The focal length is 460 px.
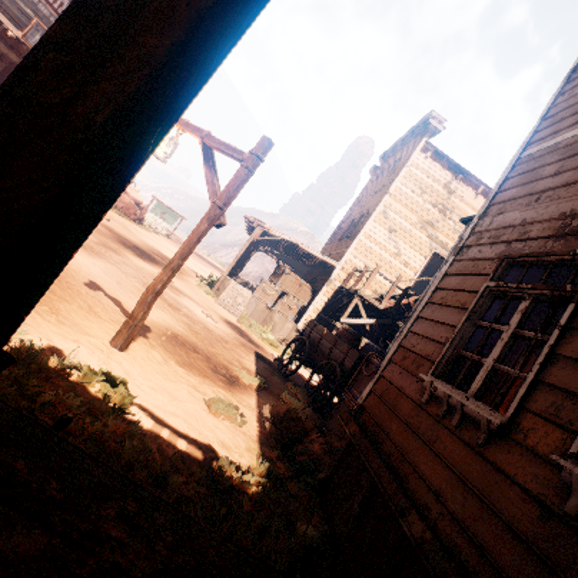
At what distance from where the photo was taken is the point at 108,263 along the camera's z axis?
11.2m

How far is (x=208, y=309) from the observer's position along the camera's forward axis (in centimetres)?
1481

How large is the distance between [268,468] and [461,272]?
10.6 feet

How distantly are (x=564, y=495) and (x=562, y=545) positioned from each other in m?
0.25

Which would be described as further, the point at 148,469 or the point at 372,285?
the point at 372,285

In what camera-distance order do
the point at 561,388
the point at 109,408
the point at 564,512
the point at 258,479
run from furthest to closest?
the point at 258,479 > the point at 109,408 > the point at 561,388 > the point at 564,512

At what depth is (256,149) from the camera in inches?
240

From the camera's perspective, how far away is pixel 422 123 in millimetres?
20647

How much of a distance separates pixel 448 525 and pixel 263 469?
246 cm

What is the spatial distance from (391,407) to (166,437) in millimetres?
2286

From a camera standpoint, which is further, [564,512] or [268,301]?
[268,301]

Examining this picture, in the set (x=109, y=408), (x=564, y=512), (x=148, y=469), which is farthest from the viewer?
(x=109, y=408)

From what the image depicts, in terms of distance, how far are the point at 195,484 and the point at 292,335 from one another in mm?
15960

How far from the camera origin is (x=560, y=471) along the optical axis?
2581mm

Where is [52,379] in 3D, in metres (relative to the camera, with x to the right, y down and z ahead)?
(-2.09, 0.78, 4.33)

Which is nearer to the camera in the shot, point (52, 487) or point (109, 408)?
point (52, 487)

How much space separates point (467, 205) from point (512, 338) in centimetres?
1834

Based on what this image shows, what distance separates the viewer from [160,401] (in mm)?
5462

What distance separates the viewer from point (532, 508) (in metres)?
2.61

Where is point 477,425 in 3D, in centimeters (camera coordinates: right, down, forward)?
(142, 101, 347)

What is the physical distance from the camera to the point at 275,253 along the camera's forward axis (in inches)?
1310

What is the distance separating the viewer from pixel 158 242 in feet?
91.0

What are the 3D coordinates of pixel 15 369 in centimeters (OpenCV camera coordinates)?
(-210, 60, 377)
